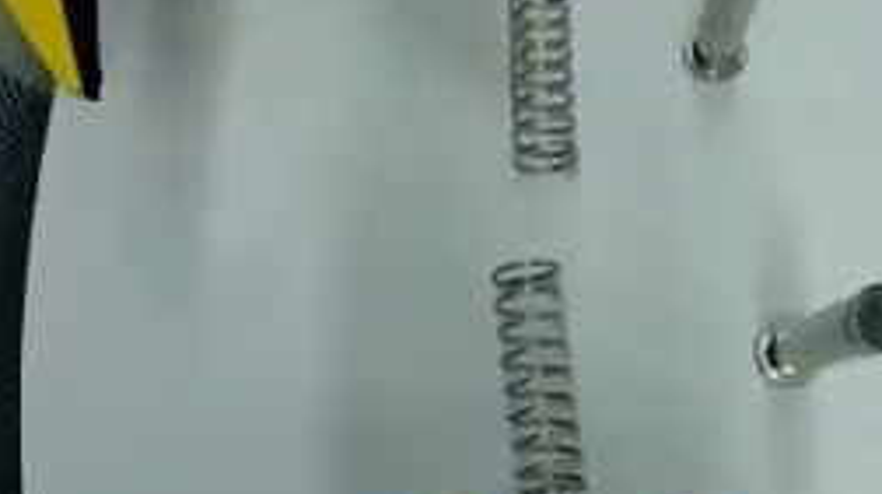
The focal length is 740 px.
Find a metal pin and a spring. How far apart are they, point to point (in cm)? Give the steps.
Metal pin: pixel (715, 54), depth ≈ 17.8 cm
Spring: pixel (530, 289), depth ≈ 17.1 cm
Offset in the image plane ≈ 7.3 cm
Depth offset = 17.8 - 17.1 = 0.7 cm
Straight-line distance = sqrt(offset in the image plane^2 + depth offset^2) = sqrt(7.3^2 + 0.7^2) = 7.3 cm
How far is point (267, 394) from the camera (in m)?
0.17
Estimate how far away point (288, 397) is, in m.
0.16
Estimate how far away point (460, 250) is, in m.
0.17
